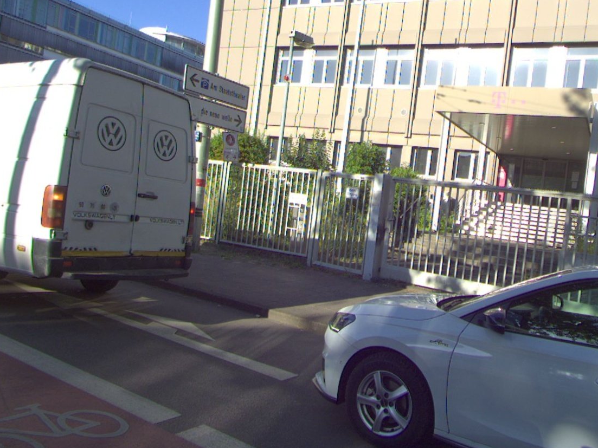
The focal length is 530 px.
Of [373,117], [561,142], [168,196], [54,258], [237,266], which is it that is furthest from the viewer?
[373,117]

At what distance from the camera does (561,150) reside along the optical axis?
70.1ft

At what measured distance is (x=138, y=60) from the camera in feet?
260

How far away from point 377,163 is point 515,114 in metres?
10.8

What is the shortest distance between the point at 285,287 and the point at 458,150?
2006cm

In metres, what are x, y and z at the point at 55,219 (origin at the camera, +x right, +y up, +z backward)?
(-2.29, 0.05, -5.36)

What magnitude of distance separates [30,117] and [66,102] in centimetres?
47

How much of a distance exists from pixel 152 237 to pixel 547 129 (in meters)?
15.4

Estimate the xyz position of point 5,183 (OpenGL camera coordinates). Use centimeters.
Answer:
(-288, 40, -566)

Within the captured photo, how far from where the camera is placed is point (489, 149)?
24064 mm

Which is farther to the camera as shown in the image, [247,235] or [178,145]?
[247,235]

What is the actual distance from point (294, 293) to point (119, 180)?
3.58 m

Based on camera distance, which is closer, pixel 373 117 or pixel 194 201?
pixel 194 201

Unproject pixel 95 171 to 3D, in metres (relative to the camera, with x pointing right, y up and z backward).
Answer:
(-2.03, 0.51, -5.66)

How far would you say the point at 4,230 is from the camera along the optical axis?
5654 millimetres

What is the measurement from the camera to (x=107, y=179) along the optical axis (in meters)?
5.79

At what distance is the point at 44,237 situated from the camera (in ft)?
17.6

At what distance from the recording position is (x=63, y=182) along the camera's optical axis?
542 centimetres

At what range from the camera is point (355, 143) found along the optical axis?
26.1m

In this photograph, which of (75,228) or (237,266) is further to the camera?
(237,266)

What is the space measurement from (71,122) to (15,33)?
69327mm

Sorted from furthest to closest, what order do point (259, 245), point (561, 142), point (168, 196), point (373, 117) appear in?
point (373, 117), point (561, 142), point (259, 245), point (168, 196)

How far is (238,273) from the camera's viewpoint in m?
9.82
